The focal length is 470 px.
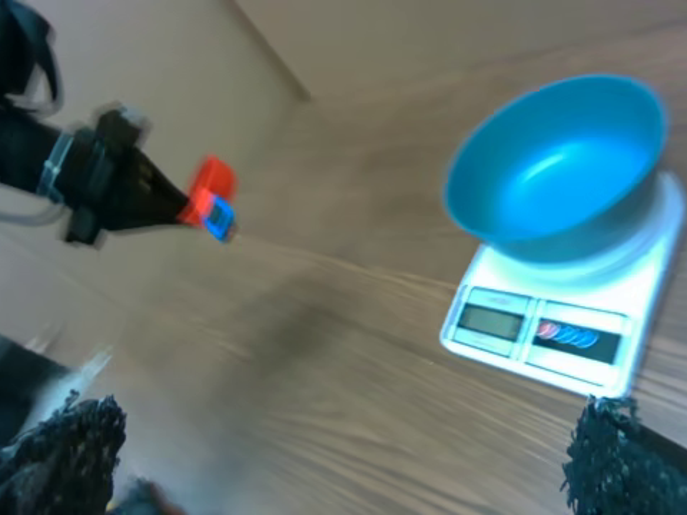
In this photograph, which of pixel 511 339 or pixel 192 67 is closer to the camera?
pixel 511 339

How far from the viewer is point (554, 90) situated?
396mm

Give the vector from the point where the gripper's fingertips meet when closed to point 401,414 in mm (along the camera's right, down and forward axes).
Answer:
(51, 109, 329)

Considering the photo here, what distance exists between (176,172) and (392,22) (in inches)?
20.92

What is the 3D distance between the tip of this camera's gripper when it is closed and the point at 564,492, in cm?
28.6

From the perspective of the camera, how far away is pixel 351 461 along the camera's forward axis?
16.80 inches

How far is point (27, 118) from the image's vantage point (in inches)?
13.51

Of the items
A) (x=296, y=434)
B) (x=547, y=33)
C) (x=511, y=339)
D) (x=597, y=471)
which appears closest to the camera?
(x=597, y=471)

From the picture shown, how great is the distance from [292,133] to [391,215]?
0.500 metres

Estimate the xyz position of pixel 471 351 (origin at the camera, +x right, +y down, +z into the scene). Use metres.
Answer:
(0.111, 0.081, 0.400)

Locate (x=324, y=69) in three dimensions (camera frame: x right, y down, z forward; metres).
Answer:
(-0.040, -0.390, 0.960)

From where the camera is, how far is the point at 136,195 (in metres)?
0.374

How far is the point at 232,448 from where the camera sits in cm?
53.8

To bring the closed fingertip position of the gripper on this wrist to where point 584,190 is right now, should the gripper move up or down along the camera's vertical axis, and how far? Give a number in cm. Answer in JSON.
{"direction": "up", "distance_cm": 9.1}

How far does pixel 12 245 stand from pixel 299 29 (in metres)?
0.667

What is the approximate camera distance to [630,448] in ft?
0.251

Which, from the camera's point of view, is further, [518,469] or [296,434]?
[296,434]

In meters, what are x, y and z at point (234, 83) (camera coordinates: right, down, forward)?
(-0.240, -0.383, 1.023)

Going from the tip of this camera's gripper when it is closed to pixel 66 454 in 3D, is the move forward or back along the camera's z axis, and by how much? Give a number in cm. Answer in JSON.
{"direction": "back", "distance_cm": 1.8}

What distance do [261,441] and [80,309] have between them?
23.89 inches

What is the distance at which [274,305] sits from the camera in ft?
2.173

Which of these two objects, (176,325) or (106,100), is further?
(106,100)

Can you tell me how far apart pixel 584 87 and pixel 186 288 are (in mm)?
729

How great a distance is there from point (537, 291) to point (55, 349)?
0.910 meters

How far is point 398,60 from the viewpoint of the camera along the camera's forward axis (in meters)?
0.805

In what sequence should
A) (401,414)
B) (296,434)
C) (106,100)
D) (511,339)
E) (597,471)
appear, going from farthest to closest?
(106,100), (296,434), (401,414), (511,339), (597,471)

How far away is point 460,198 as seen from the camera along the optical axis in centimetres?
41.1
